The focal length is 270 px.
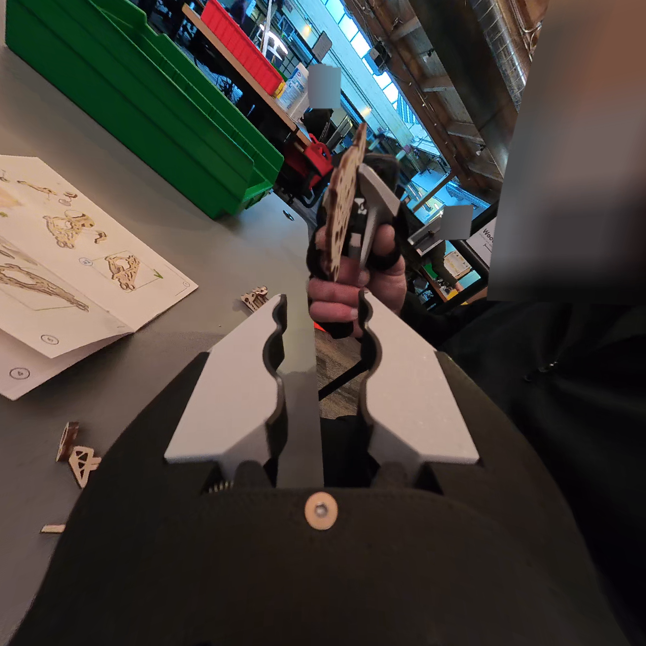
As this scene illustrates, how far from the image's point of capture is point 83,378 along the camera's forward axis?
0.16 metres

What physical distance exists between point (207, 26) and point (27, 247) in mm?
1709

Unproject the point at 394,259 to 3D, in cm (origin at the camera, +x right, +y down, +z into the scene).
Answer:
(6.4, -5.6, 24.1)

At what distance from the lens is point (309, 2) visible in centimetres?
473.4

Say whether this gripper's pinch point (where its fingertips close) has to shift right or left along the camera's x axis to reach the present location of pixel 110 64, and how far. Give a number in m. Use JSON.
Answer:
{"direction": "left", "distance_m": 0.229}

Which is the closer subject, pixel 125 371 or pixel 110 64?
pixel 125 371

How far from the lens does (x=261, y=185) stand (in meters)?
0.48

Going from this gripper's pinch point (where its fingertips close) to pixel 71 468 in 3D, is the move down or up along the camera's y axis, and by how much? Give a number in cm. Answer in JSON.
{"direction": "down", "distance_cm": 8.6}

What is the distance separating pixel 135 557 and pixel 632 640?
27.6 cm

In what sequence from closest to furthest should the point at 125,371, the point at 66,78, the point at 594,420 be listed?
the point at 125,371 → the point at 594,420 → the point at 66,78

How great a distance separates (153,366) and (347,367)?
5.793 feet

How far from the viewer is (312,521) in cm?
5.0

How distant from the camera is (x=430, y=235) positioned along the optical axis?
2.09 m

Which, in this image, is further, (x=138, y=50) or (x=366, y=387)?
(x=138, y=50)

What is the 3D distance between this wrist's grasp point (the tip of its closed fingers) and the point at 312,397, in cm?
17.8

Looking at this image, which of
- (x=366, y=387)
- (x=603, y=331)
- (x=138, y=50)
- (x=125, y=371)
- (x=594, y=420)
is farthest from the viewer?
(x=138, y=50)

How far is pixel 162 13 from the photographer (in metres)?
3.85

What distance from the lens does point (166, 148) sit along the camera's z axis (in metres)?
0.34

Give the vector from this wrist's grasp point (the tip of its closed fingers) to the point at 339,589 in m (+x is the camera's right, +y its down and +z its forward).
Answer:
(0.002, 0.055, -0.111)

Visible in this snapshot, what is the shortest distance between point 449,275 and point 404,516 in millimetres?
2786

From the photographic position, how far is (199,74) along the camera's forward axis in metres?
0.45

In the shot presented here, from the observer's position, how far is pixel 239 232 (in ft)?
1.38

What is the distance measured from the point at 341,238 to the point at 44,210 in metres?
0.23

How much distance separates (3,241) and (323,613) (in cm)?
25.5

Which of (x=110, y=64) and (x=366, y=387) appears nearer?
(x=366, y=387)

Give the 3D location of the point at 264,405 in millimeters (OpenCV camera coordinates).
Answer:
(-16, 22, 74)

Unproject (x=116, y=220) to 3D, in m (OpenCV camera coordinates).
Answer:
(-0.194, -0.096, 0.255)
